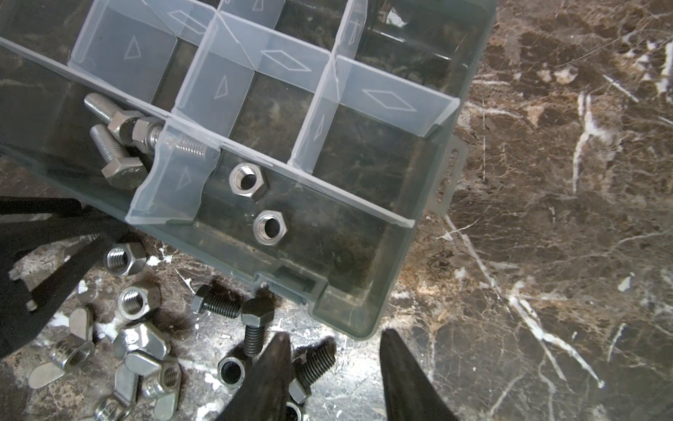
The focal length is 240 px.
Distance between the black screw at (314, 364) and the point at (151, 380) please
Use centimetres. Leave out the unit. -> 11.7
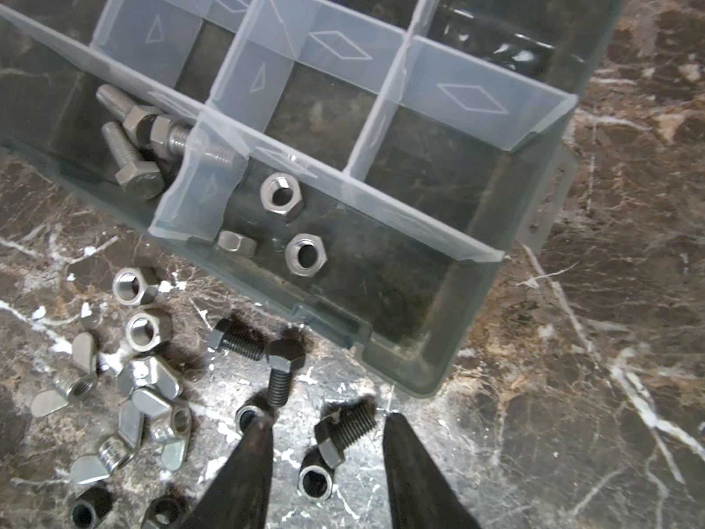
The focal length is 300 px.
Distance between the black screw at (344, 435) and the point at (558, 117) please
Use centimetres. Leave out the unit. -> 18.0
